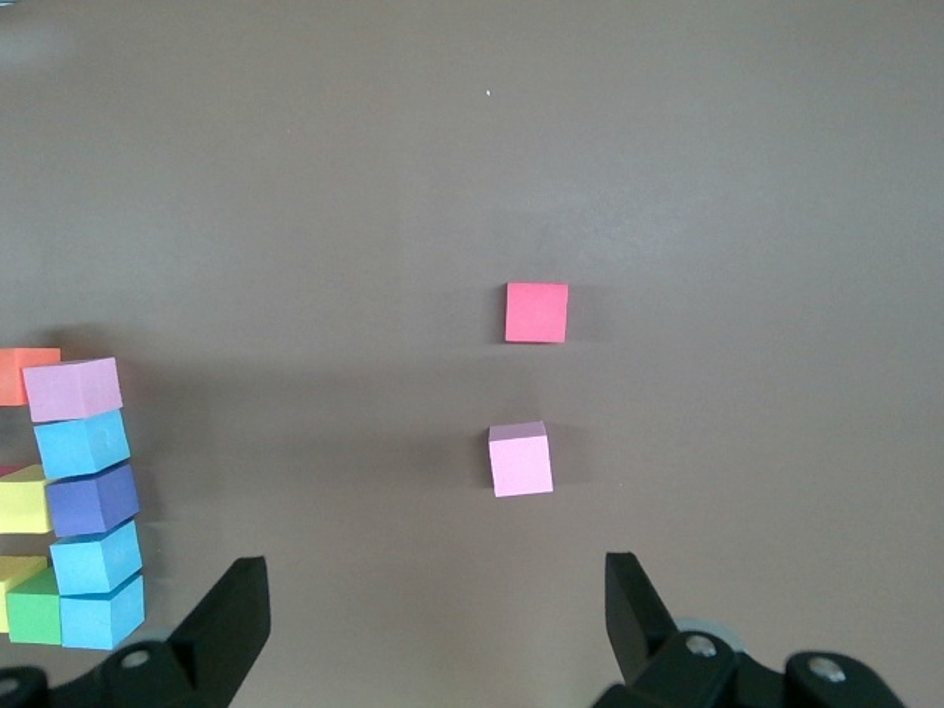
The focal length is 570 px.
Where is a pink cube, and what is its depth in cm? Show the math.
Location: (519, 453)
Endpoints: (516, 423), (524, 492)
Span in the image = sqrt((524 - 516)**2 + (492 - 423)**2) = 69 px
Physical span ~ 7.4 cm
Depth = focal length * physical span / span in the image = 570 * 7.4 / 69 = 61.1 cm
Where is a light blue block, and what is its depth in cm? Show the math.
Location: (86, 446)
Endpoints: (77, 420), (88, 474)
Span in the image = sqrt((88 - 77)**2 + (474 - 420)**2) = 55 px
Physical span ~ 6.0 cm
Depth = focal length * physical span / span in the image = 570 * 6.0 / 55 = 62.2 cm
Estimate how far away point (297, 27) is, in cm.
60.6
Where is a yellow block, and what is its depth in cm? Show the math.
Location: (24, 508)
Endpoints: (25, 468), (25, 533)
Span in the image = 533 - 468 = 65 px
Physical span ~ 7.3 cm
Depth = focal length * physical span / span in the image = 570 * 7.3 / 65 = 64.0 cm
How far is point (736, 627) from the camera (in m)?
0.658
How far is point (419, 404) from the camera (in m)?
0.649
